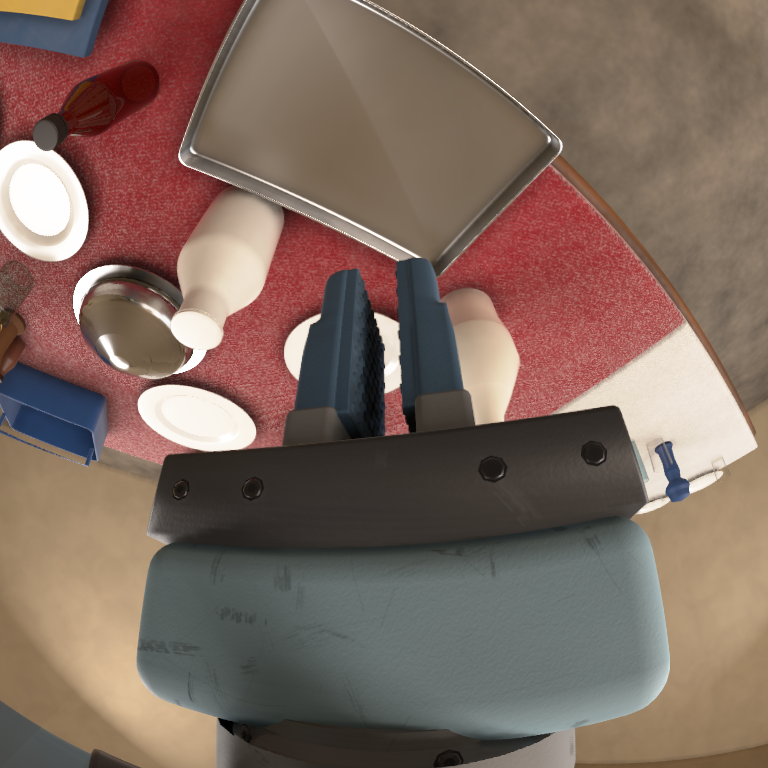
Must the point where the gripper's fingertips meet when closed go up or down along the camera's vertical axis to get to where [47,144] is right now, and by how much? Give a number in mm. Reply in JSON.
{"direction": "up", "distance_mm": 178}

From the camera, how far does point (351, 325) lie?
10.0 cm

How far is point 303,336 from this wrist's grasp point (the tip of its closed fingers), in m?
0.538

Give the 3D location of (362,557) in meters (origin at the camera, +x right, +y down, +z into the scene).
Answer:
(-0.003, 0.027, 0.058)

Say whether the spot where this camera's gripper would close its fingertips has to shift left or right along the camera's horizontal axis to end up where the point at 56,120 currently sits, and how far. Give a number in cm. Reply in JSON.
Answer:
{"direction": "left", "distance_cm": 27.3}

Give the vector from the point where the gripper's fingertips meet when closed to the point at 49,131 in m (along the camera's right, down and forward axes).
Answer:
(-0.280, -0.185, 0.065)

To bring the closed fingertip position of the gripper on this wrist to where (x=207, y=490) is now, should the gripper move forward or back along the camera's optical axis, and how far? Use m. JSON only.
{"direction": "back", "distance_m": 0.058}

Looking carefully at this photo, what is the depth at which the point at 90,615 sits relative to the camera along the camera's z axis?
7.220 ft

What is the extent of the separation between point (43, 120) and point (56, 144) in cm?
2.7

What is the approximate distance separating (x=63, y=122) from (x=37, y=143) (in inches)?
1.21

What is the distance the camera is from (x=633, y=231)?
1274 millimetres

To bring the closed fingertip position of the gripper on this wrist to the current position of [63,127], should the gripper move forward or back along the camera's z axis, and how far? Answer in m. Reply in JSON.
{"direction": "forward", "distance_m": 0.074}

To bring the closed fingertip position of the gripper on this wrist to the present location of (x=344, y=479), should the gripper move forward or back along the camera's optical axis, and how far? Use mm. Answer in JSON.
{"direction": "back", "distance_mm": 62}

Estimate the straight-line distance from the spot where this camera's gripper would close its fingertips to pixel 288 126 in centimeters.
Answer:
38.4

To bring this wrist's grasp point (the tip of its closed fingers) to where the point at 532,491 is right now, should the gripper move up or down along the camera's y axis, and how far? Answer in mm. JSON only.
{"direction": "down", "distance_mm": 42}

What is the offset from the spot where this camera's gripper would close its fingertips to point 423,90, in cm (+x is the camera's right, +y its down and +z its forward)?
(4.1, -29.6, 21.9)

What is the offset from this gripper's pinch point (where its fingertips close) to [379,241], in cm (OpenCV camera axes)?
(-0.8, -16.6, 37.7)

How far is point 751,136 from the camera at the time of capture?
0.823 metres

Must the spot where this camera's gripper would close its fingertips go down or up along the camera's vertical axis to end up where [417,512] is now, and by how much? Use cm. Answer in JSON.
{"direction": "down", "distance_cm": 4.5}
